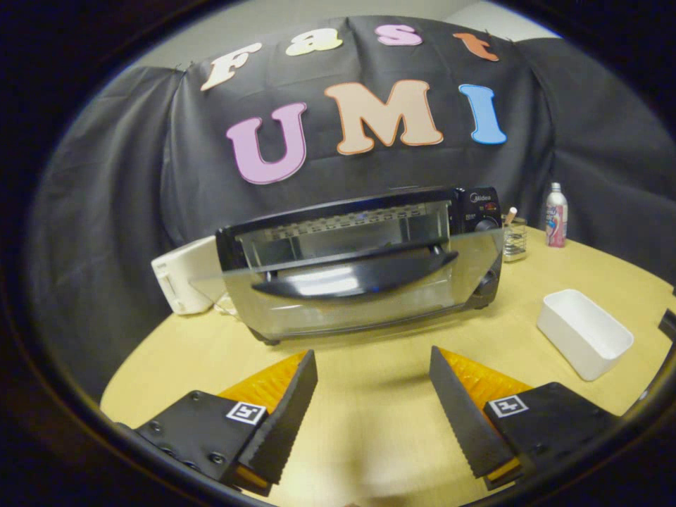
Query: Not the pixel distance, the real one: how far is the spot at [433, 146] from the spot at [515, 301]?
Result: 649 millimeters
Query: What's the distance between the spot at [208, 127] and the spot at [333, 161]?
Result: 561 millimeters
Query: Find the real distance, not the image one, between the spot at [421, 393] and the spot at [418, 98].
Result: 922 millimeters
